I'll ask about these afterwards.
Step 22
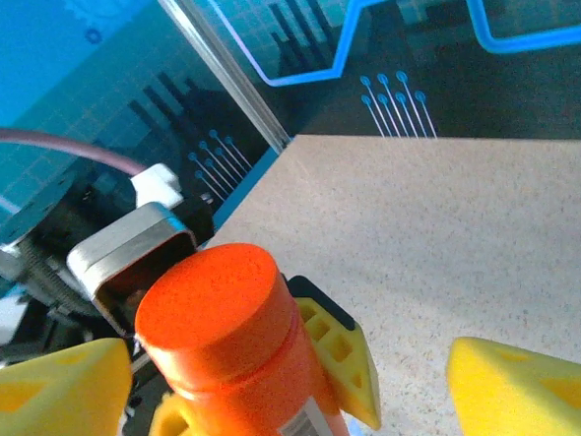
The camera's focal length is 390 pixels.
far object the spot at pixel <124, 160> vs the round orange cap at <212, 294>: the spot at pixel <124, 160>
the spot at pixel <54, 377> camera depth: 3in
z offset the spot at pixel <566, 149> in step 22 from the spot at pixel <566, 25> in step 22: 4in
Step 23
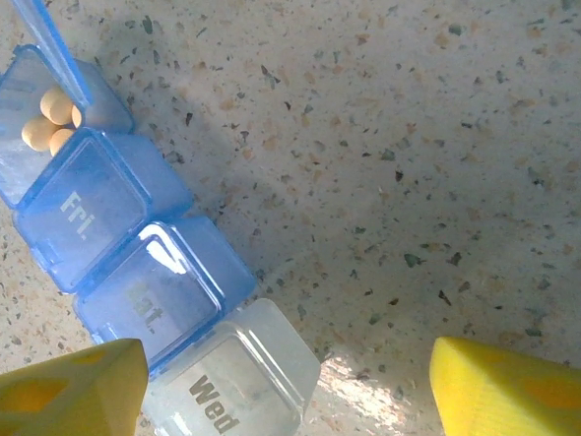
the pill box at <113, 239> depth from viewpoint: 4in
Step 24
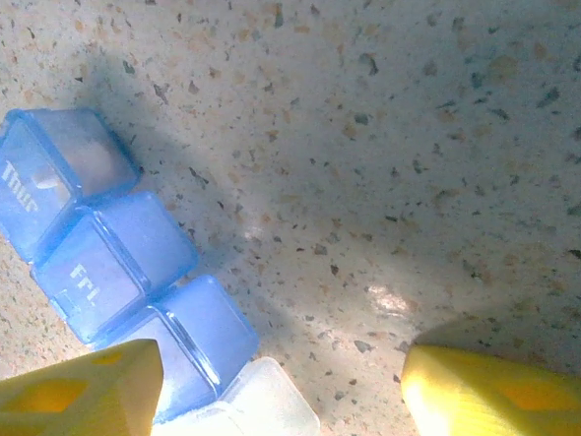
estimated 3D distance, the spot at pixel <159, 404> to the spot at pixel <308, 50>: 4in
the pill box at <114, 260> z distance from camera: 4in
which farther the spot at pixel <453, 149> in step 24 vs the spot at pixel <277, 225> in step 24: the spot at pixel <277, 225> in step 24
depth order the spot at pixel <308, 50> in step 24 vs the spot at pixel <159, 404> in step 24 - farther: the spot at pixel <159, 404> in step 24
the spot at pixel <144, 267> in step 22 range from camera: 6in
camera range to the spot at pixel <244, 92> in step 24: 3in
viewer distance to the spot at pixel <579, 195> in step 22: 18in
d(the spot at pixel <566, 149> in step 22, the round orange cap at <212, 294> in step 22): 22in
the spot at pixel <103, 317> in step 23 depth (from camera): 4in
